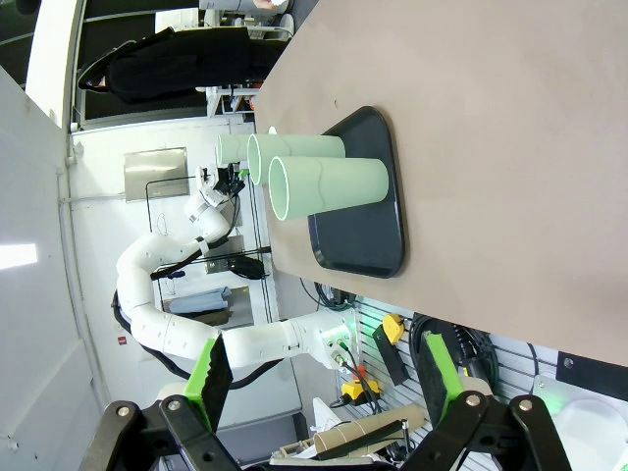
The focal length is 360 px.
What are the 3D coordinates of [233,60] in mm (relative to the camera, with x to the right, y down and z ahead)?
(-567, -1210, 2095)

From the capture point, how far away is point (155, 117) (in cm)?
390.1

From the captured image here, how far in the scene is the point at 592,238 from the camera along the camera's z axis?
0.235m

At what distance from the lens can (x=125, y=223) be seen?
3792 mm

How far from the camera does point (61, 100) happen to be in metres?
3.088

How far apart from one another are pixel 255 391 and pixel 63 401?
2.606 metres

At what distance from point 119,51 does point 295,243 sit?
2.086 metres

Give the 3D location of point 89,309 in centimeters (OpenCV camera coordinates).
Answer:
(-277.0, 79.6, 364.1)

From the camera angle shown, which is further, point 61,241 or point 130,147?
point 130,147

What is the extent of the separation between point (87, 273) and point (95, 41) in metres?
2.974

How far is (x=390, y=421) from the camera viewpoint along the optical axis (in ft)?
2.312

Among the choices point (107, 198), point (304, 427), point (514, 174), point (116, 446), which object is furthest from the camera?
point (304, 427)

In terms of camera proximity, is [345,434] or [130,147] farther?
[130,147]

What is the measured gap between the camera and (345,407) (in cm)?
109.7

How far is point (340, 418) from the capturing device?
1163 mm

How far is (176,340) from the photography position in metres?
0.882

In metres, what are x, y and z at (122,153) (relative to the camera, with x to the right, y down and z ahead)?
(-2.370, -1.085, 3.751)

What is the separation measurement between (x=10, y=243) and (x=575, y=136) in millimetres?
3255

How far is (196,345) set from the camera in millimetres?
889

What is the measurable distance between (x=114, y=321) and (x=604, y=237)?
455.3cm

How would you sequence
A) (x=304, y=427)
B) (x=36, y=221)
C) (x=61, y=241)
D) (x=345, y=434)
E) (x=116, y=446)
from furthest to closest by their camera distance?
(x=304, y=427), (x=61, y=241), (x=36, y=221), (x=345, y=434), (x=116, y=446)

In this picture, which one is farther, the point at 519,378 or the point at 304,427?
the point at 304,427

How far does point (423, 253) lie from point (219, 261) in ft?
12.615
